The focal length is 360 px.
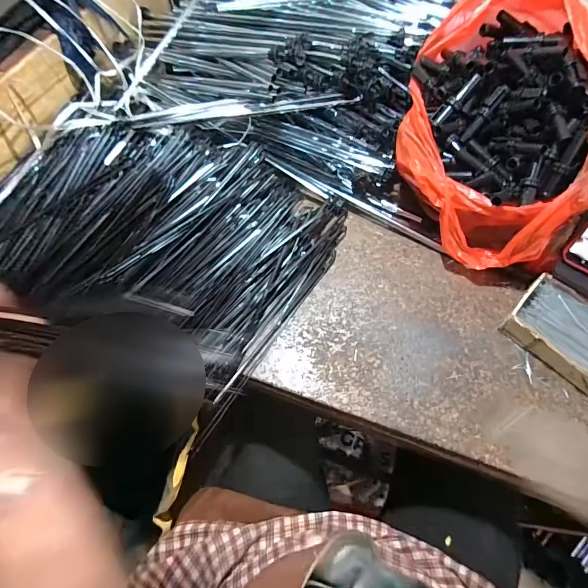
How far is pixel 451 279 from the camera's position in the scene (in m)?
0.471

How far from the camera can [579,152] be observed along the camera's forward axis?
372 mm

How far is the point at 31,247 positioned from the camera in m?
0.466

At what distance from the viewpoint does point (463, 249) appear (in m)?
0.447

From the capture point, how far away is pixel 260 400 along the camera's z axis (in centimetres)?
57.4

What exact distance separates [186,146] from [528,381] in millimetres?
519

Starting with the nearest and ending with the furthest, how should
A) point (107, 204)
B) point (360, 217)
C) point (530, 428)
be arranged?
1. point (530, 428)
2. point (107, 204)
3. point (360, 217)

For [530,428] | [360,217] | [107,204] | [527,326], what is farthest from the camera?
[360,217]

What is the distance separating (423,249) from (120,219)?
0.400m

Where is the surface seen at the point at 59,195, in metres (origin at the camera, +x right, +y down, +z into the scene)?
(-0.301, -0.127, 0.494)

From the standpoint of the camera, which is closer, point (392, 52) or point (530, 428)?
point (530, 428)

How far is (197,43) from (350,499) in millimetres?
1138

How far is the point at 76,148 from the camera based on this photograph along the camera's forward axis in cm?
50.8

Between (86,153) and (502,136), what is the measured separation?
1.751 ft

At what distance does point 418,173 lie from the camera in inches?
16.89

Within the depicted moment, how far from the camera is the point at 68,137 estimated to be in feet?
1.669

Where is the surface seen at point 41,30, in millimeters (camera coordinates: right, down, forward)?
(-349, -367, 540)

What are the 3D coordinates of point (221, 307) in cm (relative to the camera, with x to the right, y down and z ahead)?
(-8.6, 1.7, 44.2)

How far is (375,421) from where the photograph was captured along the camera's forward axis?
1.278ft

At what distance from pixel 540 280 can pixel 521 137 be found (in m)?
0.172

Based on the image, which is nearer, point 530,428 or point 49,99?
point 530,428

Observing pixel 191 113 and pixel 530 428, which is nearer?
pixel 530 428

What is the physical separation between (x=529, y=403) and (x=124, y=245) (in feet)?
1.672
